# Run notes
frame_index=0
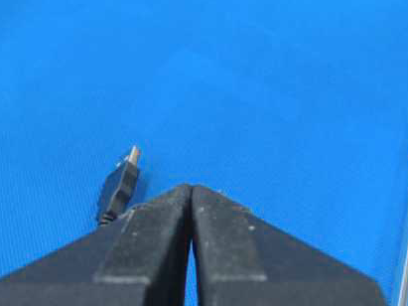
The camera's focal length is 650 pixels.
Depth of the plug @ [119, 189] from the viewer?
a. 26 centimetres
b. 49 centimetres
a
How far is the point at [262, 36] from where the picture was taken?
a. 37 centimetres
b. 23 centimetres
a
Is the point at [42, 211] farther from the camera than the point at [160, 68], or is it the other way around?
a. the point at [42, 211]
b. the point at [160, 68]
b
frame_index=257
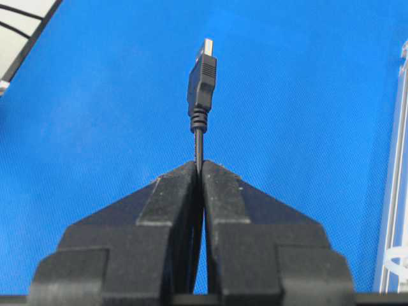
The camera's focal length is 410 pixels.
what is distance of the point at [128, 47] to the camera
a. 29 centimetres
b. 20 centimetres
a
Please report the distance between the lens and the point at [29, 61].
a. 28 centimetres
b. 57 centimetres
a
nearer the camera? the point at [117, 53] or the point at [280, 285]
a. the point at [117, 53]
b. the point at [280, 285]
b
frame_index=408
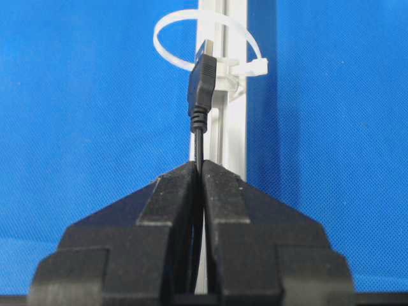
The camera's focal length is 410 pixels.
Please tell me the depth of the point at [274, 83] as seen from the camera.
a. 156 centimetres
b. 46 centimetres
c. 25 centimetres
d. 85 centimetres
c
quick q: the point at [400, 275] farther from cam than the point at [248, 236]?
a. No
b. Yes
b
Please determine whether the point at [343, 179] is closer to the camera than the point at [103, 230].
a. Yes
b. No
b
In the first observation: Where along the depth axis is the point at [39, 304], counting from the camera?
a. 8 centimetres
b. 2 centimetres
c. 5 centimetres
a
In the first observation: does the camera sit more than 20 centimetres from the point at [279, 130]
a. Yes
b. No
a
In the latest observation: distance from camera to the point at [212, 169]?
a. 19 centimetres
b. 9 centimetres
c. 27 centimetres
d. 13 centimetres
d
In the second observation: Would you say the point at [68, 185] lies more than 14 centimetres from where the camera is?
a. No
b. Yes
b
